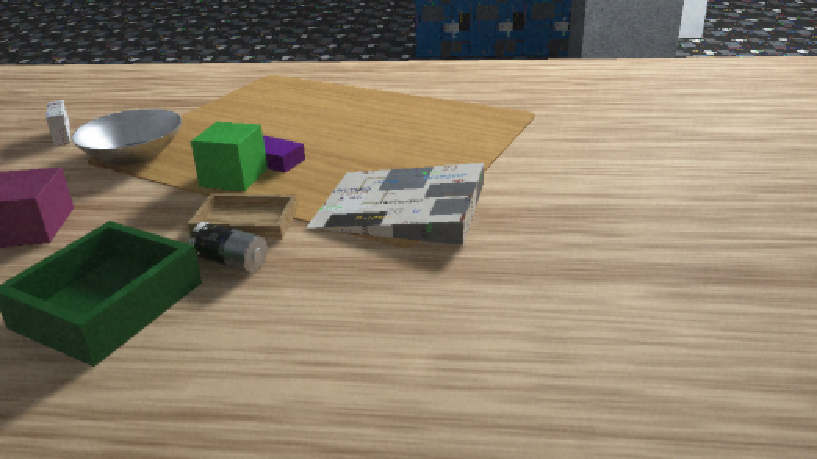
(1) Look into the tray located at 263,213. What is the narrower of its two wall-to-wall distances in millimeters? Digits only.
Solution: 40
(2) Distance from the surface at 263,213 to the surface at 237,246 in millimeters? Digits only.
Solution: 76
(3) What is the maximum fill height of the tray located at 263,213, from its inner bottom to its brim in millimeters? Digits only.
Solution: 8
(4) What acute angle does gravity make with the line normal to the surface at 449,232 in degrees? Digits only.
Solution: 90
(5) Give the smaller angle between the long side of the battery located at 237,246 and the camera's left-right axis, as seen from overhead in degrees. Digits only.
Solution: 26
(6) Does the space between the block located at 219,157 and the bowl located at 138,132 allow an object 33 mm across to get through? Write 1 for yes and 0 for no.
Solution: 1
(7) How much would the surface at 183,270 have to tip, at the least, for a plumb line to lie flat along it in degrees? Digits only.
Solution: 0
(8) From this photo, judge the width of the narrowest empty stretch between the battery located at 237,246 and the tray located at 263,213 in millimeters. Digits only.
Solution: 9
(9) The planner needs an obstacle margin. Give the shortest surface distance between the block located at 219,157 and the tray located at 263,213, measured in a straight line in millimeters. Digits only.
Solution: 25
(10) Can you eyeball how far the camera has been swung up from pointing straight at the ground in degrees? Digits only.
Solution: 59
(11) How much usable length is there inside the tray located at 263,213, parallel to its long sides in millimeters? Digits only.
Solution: 64
